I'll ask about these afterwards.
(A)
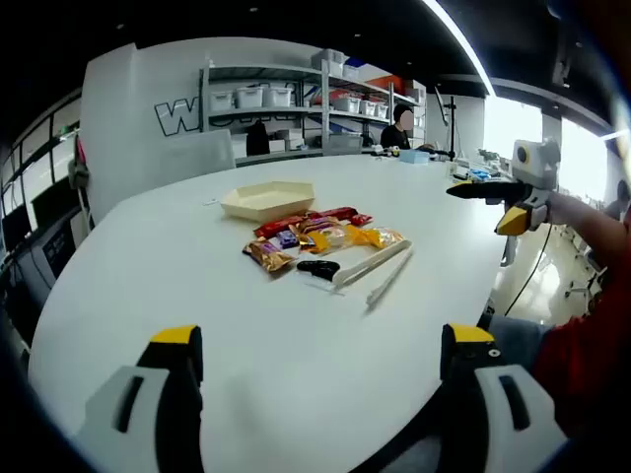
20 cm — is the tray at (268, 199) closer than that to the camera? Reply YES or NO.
NO
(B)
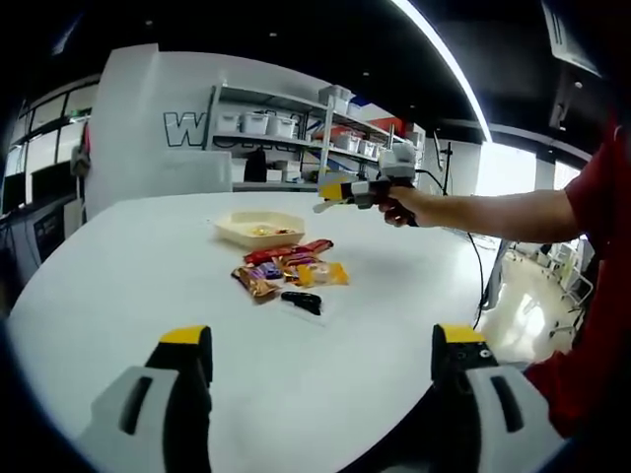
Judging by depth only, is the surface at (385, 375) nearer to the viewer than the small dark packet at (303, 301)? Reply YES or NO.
YES
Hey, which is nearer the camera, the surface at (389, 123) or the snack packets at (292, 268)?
the snack packets at (292, 268)
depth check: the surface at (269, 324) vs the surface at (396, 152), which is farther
the surface at (396, 152)
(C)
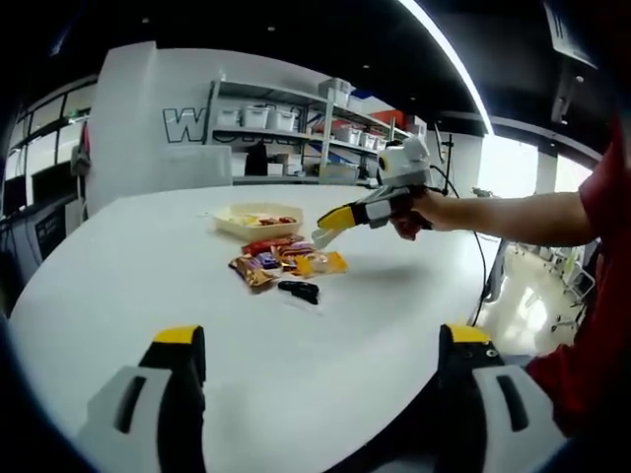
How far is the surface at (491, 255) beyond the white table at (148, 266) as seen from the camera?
roughly 19.5 cm
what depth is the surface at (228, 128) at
roughly 173.9 cm
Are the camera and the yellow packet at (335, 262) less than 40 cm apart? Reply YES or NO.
YES
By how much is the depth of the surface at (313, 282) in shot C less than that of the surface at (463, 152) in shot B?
405.0 cm
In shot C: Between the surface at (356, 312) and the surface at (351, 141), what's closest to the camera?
the surface at (356, 312)
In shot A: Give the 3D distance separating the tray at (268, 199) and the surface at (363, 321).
roughly 38.2 cm
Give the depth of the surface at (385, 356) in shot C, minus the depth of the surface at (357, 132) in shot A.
-306.3 cm
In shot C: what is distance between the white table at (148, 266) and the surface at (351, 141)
roughly 300.7 cm
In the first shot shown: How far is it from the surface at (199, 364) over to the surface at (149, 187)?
roughly 273.5 cm
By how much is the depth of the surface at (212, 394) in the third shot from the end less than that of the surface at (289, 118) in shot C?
200.6 cm
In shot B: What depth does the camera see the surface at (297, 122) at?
roughly 272.2 cm
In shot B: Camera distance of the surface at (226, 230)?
roughly 38.0 cm
